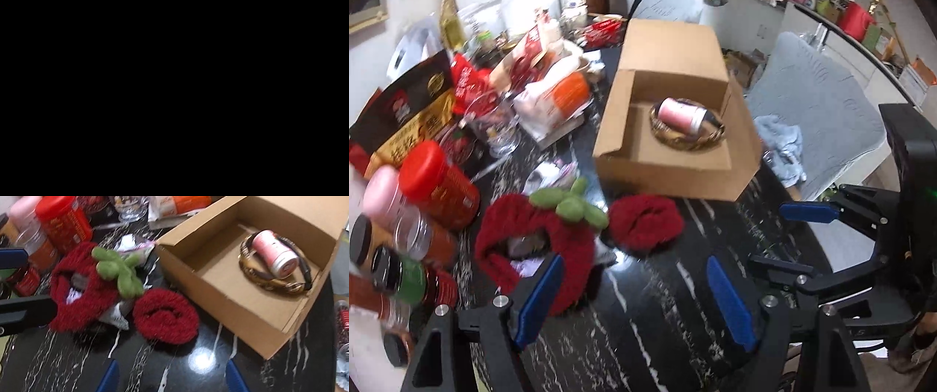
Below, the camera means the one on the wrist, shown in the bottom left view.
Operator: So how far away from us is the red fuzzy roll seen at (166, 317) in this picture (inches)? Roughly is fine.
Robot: About 11 inches from the camera.
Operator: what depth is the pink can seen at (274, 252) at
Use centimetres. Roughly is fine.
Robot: Maybe 31 centimetres.
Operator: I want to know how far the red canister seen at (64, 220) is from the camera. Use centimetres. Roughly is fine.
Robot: It's roughly 38 centimetres from the lens.
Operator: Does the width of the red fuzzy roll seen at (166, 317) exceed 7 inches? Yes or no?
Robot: no
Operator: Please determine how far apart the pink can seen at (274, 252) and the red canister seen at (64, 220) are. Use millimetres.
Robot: That's roughly 431 millimetres.
